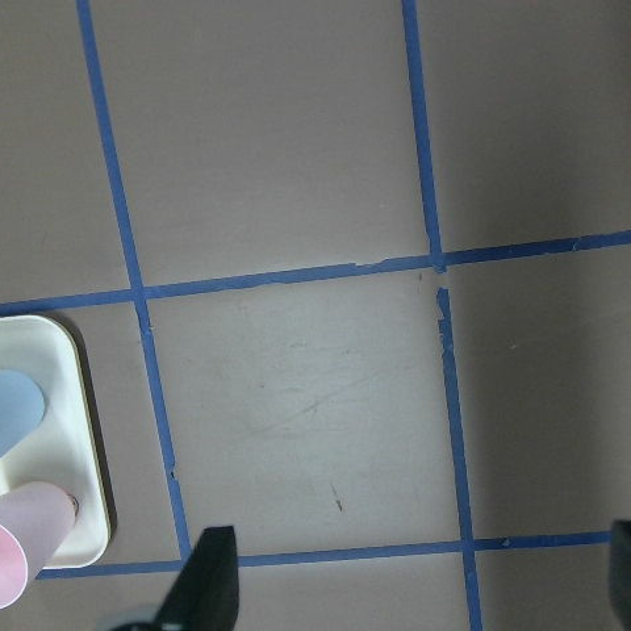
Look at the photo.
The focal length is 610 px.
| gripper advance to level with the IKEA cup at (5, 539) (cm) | 29.2 |
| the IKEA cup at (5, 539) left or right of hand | left |
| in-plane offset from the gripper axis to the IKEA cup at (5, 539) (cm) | left by 29.9 / down by 14.8 |
